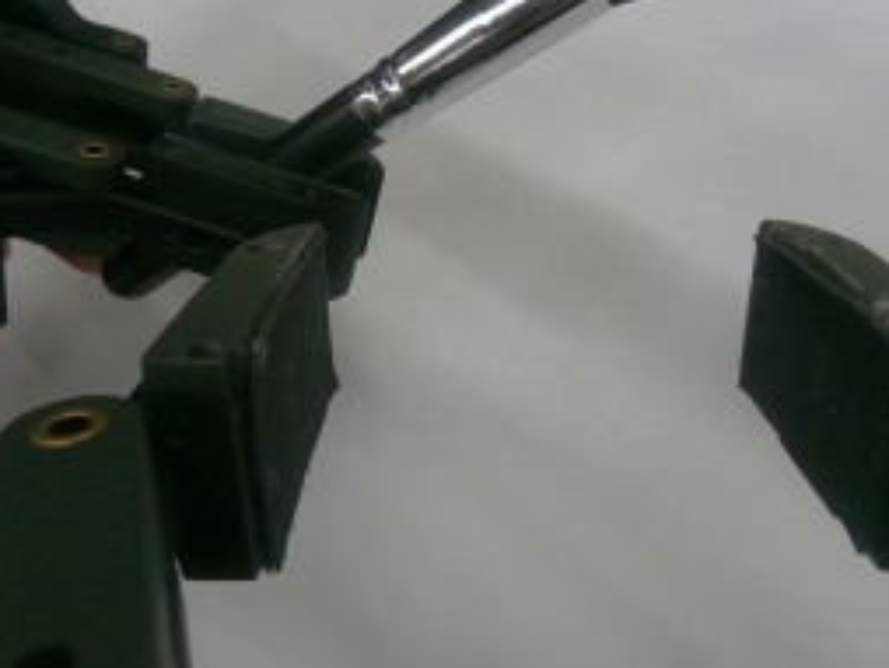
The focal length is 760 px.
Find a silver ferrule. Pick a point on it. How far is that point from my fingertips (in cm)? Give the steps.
Where the fingertips would meet: pixel (545, 344), depth ≈ 11.2 cm
Silver ferrule: pixel (540, 1), depth ≈ 12.2 cm
Forward = object depth − fingertip depth = 12.2 − 11.2 = 1.0 cm
Right of the fingertips ≈ 0.0 cm
Down from the fingertips ≈ -5.5 cm
Straight-line distance = √(forward² + right² + down²) = √(1.0² + 0.0² + (-5.5)²) = 5.6 cm
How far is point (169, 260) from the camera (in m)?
0.143
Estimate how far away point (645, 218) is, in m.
0.209
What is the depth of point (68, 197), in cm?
12.7
